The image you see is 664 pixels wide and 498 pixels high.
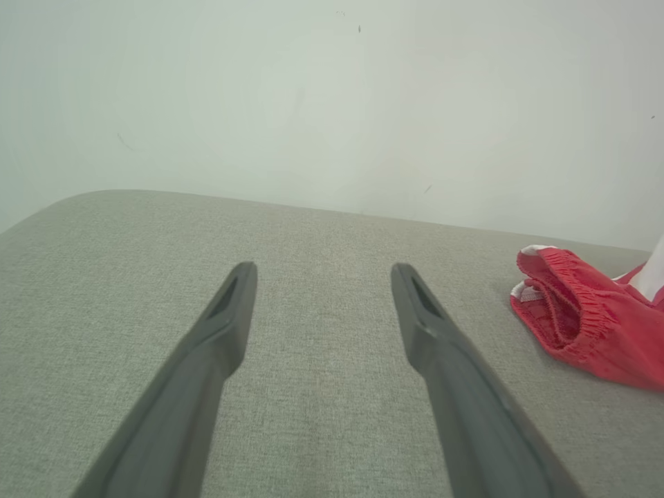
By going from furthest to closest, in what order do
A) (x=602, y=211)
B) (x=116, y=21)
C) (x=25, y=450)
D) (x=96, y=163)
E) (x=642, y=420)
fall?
(x=602, y=211), (x=96, y=163), (x=116, y=21), (x=642, y=420), (x=25, y=450)

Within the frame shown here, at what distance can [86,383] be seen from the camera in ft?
0.64

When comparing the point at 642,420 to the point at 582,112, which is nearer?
the point at 642,420

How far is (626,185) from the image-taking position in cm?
69.1

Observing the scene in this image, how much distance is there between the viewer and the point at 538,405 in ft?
0.77

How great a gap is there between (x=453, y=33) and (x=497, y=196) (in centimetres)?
31.2

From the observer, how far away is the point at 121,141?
1.982 feet

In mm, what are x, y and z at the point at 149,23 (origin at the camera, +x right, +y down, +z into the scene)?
(-296, -367, 522)

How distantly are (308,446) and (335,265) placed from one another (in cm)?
18.2

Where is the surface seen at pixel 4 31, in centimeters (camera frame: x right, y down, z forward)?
(-54.8, -36.8, 50.6)

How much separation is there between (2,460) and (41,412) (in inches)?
1.14

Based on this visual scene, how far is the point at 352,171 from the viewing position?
656mm

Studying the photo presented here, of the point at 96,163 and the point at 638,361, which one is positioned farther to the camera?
the point at 96,163

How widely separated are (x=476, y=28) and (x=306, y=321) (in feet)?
1.86

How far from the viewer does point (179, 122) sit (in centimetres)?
59.6

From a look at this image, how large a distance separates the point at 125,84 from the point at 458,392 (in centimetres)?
70.1

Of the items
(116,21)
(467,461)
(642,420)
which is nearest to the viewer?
(467,461)

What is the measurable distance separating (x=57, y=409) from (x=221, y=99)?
1.780ft

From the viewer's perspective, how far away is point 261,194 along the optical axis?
668 mm

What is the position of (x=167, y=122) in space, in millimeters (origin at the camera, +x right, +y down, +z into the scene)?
(-300, -233, 595)

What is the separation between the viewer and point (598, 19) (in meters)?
0.55

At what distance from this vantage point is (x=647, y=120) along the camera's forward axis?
0.63m

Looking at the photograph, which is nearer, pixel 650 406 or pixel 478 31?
pixel 650 406
